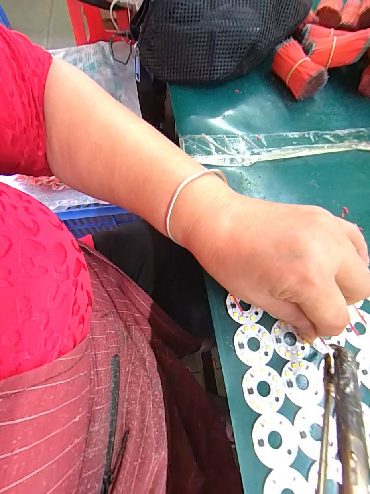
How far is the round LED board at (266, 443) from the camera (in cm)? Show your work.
Opposite edges: (275, 413), (275, 468)
True span ≈ 3.8 cm
Span in the image = 468 - 413 = 55 px
Focal length ≈ 220 px
Depth = focal length × true span / span in the image = 220 × 3.8 / 55 = 15.2 cm
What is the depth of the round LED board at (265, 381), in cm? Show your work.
Opposite edges: (263, 365), (263, 413)
True span ≈ 3.6 cm
Span in the image = 413 - 365 = 48 px
Depth = focal length × true span / span in the image = 220 × 3.6 / 48 = 16.5 cm
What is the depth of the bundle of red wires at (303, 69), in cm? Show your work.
Opposite edges: (278, 45), (317, 91)
True span ≈ 7.8 cm
Span in the image = √((317 - 278)² + (91 - 45)²) = 60 px
Depth = focal length × true span / span in the image = 220 × 7.8 / 60 = 28.6 cm
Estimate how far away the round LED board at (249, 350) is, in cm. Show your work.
Opposite edges: (253, 324), (253, 365)
True span ≈ 3.3 cm
Span in the image = 365 - 324 = 41 px
Depth = focal length × true span / span in the image = 220 × 3.3 / 41 = 17.7 cm
